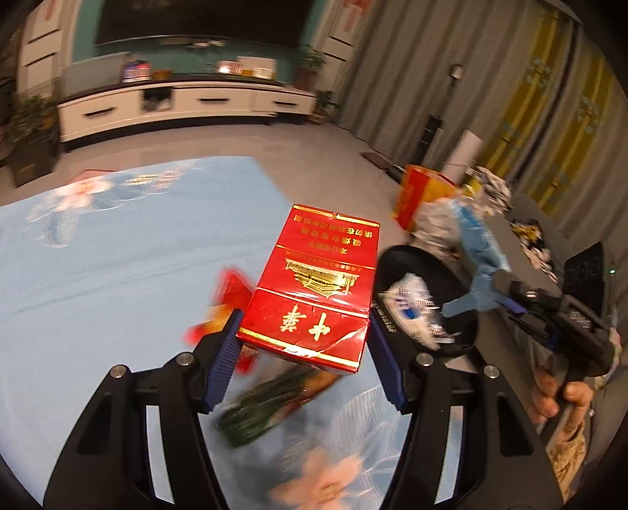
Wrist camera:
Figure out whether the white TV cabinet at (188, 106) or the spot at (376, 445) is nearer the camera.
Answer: spot at (376, 445)
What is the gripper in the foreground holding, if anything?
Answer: A red and gold box
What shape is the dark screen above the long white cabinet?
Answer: The screen looks rectangular.
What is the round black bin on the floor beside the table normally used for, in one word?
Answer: Trash
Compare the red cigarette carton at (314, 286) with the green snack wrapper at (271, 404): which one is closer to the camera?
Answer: red cigarette carton
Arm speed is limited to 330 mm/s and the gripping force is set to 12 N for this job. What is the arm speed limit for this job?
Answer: The arm speed is limited to 330 mm/s.
